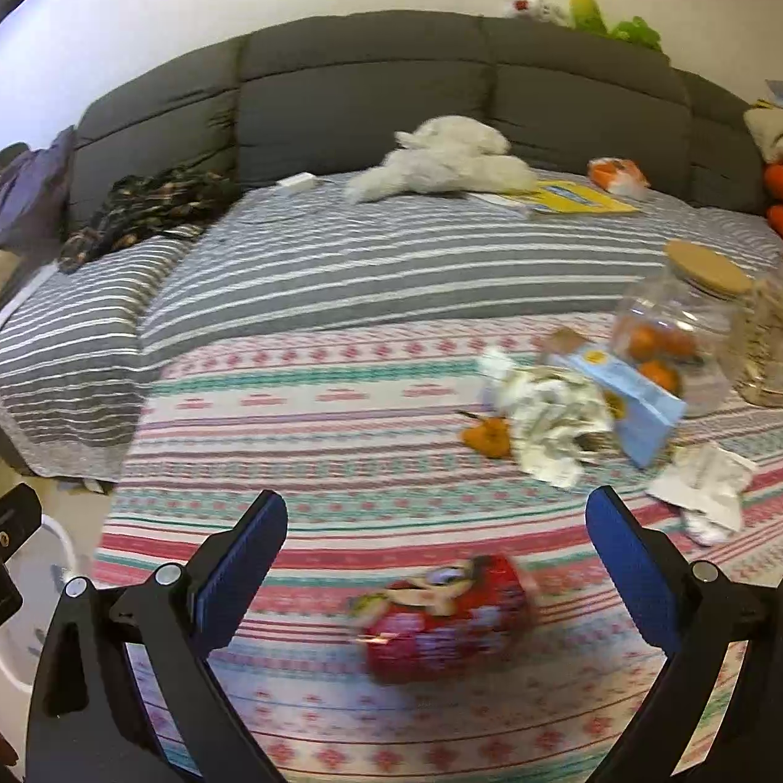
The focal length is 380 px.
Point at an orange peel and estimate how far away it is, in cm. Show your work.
Location: (488, 438)
Edge pixels: (461, 433), (509, 440)
Span in pixels = √((509 − 461)² + (440 − 433)²) = 49 px
Physical span ≈ 3.5 cm
Depth = focal length × physical span ÷ span in pixels = 380 × 3.5 ÷ 49 = 27.1 cm
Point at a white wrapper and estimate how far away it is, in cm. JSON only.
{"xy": [707, 484], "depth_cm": 21.1}
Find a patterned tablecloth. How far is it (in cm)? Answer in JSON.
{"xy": [334, 426], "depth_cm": 28.3}
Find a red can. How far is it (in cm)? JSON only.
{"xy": [445, 617], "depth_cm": 14.6}
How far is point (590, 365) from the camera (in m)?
0.252
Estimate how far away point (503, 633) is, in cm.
14.6
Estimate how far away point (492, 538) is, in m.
0.222
